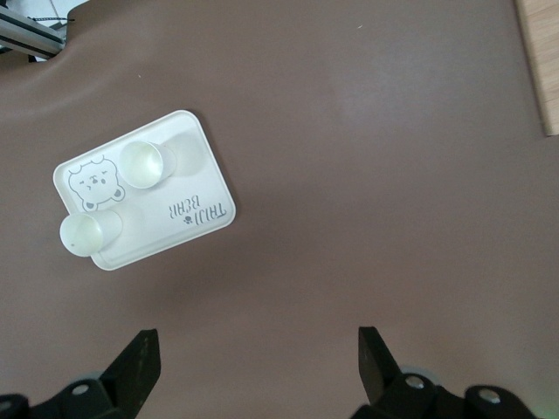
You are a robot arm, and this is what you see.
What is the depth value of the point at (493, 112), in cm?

About 54.8cm.

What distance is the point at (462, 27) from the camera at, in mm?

Somewhere near 529mm.

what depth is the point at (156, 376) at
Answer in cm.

14.3cm.

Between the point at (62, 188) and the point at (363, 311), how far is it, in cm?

Around 62.4cm.

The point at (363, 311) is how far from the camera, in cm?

Somewhere near 63.8cm.

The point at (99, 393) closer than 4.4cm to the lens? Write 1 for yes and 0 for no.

0

